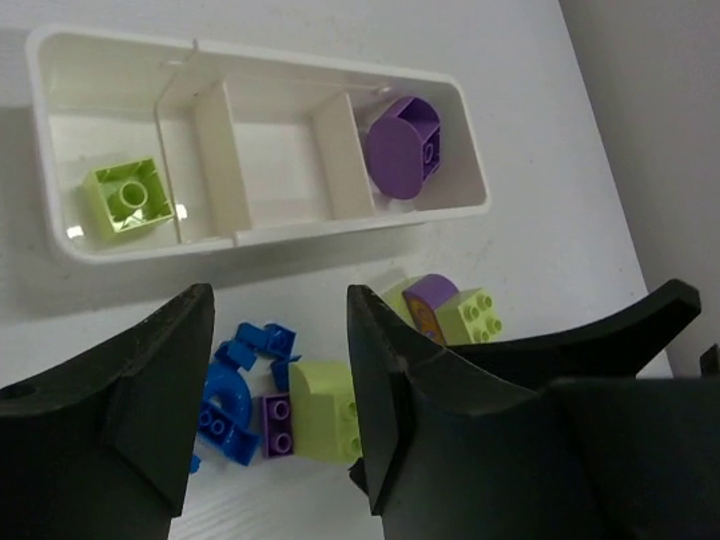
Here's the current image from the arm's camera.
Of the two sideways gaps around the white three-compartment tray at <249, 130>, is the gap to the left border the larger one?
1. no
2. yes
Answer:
1. no
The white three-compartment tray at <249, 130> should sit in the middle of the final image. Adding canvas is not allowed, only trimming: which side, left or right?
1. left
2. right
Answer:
2. right
